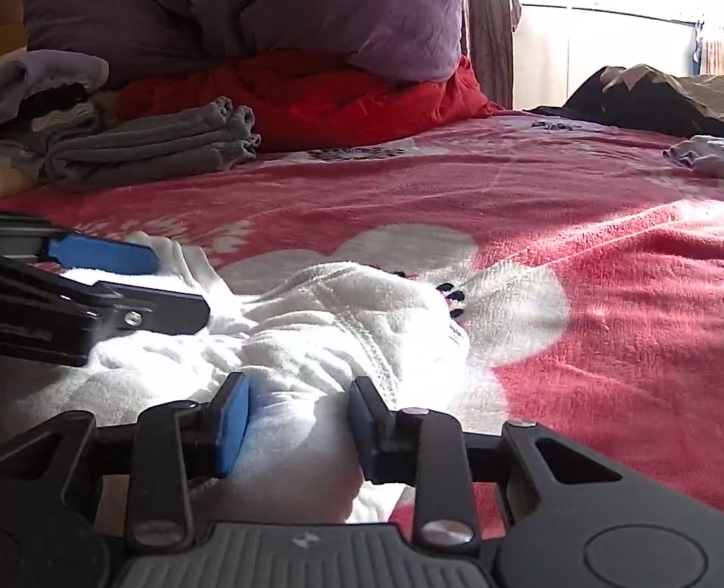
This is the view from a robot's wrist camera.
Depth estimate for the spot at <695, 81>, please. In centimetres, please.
87.0 cm.
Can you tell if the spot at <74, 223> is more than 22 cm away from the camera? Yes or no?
Yes.
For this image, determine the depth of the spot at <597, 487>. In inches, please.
2.6 in.
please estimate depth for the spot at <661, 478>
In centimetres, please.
14.4 cm.
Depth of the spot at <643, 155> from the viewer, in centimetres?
59.8 cm.
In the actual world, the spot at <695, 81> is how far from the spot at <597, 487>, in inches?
47.9 in.
